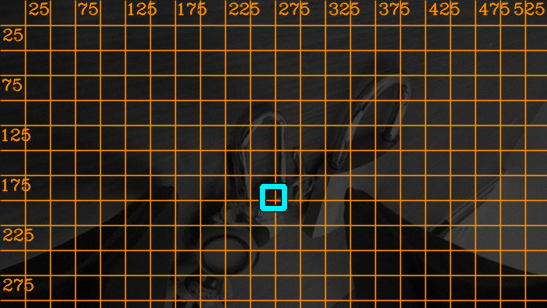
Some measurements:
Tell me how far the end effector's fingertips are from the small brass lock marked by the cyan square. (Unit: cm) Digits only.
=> 4.4
